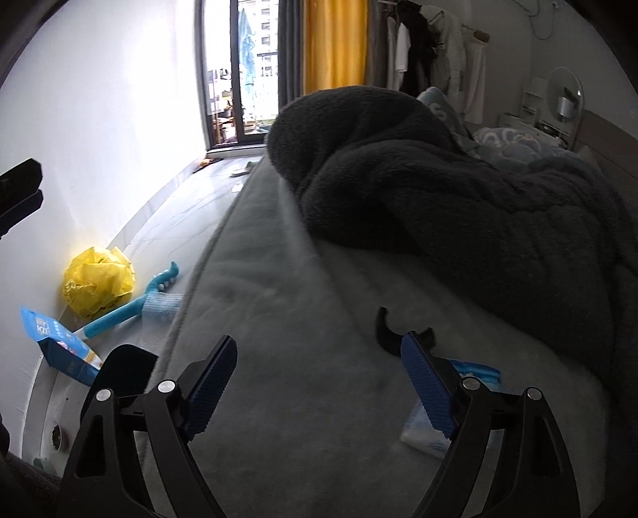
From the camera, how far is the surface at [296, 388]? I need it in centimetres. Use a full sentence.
Seen from the camera, the surface at [296, 388] lies at a depth of 14.6 cm.
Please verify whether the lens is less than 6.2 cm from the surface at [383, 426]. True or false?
False
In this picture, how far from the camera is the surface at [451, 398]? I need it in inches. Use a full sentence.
The camera is separated from the surface at [451, 398] by 2.5 in.
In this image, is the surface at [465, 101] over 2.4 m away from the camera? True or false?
False
